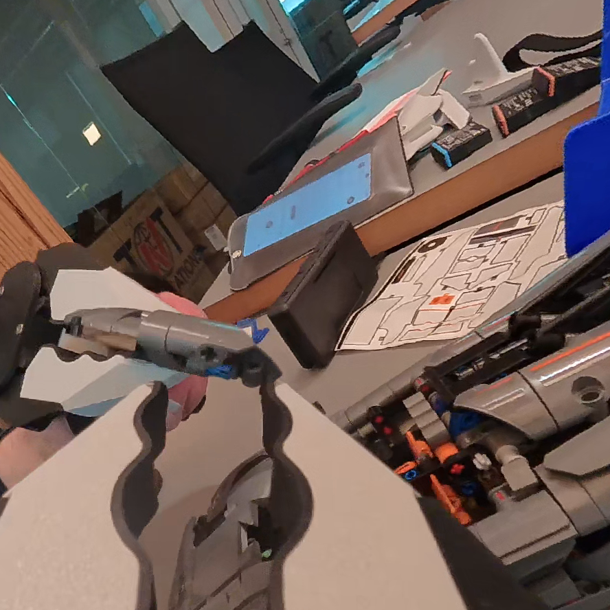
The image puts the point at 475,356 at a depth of 221 mm.
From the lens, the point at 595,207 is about 276 mm away.
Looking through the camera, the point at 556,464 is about 178 mm away.
